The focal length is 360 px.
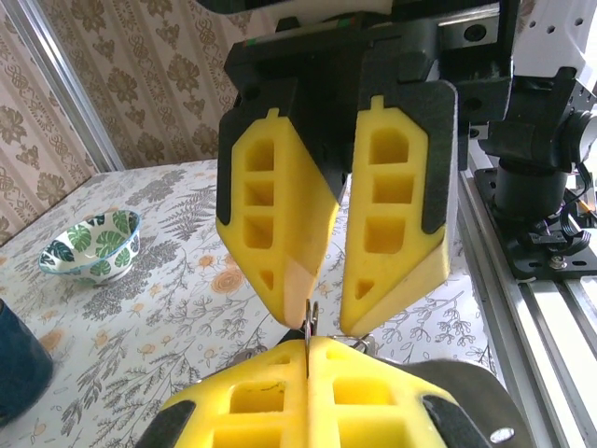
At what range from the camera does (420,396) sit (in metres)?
0.06

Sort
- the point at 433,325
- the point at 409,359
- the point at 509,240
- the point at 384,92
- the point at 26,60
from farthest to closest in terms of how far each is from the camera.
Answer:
the point at 26,60, the point at 509,240, the point at 433,325, the point at 409,359, the point at 384,92

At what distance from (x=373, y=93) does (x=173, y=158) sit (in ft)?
2.56

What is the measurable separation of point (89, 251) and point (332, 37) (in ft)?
1.59

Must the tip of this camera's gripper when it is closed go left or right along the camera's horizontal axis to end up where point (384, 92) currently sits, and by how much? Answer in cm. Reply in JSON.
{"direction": "right", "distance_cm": 2.1}

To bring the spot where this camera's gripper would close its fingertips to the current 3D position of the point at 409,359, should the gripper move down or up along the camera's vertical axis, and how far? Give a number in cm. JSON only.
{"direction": "down", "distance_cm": 7.3}

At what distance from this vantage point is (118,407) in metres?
0.30

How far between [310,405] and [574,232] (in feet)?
1.28

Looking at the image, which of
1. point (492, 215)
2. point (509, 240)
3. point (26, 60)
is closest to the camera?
point (509, 240)

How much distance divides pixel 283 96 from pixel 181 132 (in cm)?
71.2

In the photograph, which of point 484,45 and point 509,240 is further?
point 509,240

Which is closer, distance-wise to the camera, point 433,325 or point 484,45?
point 484,45

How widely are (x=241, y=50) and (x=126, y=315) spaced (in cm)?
35.9

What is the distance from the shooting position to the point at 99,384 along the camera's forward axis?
32.8cm

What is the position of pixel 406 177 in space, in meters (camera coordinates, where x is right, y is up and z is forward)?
(0.027, 0.012, 0.095)

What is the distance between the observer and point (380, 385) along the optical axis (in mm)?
70

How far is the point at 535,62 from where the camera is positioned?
0.30 metres

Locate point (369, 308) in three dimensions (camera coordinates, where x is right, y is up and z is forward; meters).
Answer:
(0.018, -0.022, 0.095)

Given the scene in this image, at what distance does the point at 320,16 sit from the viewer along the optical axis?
12.5 cm

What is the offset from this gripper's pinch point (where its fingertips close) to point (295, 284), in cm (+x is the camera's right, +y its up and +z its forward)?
(-0.4, 1.6, 2.0)

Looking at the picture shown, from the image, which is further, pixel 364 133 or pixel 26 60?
pixel 26 60

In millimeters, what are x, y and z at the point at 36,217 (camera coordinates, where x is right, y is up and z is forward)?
(-497, 14, 675)

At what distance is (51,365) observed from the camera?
1.147 ft

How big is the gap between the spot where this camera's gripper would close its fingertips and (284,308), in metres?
0.02

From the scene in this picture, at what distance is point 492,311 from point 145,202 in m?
0.55

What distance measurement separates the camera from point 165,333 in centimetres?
36.4

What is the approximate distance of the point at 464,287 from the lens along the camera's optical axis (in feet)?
1.10
